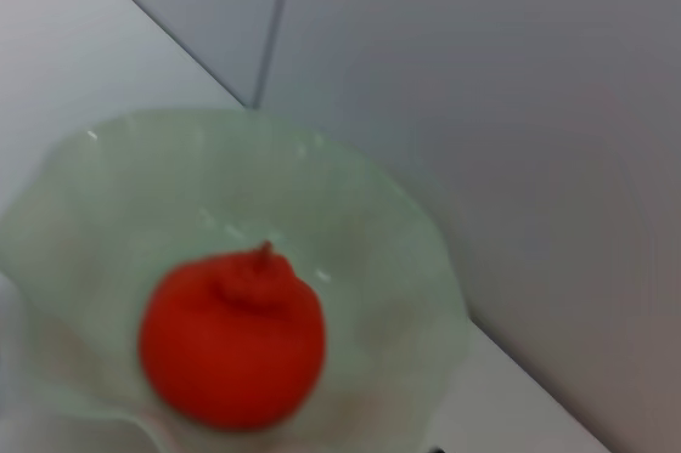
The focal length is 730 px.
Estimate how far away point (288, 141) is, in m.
0.410
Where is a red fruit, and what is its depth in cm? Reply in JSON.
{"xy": [231, 345], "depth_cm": 31.2}
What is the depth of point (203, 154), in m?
0.403
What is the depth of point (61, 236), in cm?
34.8
